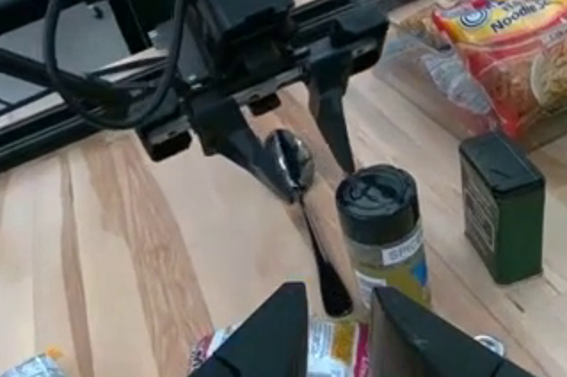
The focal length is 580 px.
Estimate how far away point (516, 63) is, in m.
0.43
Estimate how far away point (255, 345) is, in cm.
7.8
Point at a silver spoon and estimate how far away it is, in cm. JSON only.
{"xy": [331, 287], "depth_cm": 40.8}
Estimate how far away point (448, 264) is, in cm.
39.9
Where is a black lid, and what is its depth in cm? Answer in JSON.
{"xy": [379, 210], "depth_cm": 30.2}
